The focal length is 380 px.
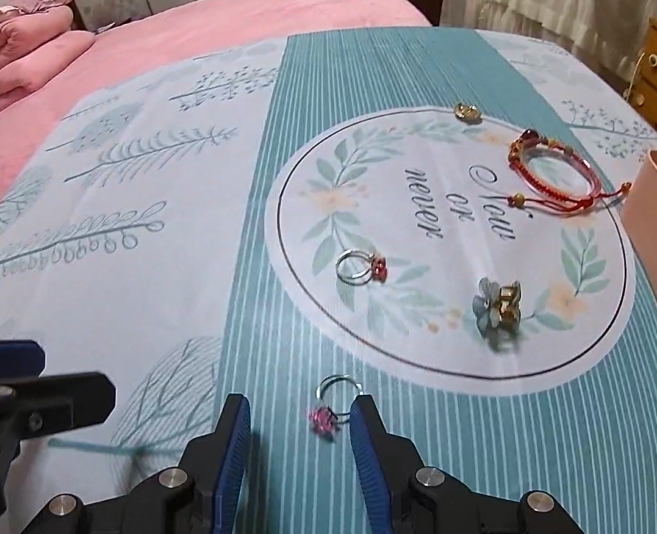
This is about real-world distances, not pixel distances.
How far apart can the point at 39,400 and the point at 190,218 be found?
0.447 feet

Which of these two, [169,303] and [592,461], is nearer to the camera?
[592,461]

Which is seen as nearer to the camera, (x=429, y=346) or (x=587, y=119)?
(x=429, y=346)

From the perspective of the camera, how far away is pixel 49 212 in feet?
0.771

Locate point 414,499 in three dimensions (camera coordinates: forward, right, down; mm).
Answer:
(69, 20, 50)

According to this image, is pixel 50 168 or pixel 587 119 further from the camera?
pixel 50 168

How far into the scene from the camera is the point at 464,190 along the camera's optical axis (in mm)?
190

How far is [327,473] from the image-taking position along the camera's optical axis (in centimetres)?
11.2

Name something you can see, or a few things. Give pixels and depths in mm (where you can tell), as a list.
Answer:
- tablecloth (159, 276): 174 mm
- red cord bracelet (556, 172)
- red-stone ring (360, 267)
- pink-stone ring (331, 407)

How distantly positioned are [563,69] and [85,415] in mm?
486

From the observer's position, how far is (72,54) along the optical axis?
131.2 cm

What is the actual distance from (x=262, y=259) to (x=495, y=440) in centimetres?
12.6

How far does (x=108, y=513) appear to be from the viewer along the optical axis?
57 millimetres

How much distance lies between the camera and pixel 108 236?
0.655ft

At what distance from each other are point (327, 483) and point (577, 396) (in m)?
0.103

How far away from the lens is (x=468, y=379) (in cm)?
12.8

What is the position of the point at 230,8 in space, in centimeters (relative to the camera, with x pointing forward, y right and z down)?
(115.5, -34.1, -101.0)

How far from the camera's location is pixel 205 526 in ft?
0.195
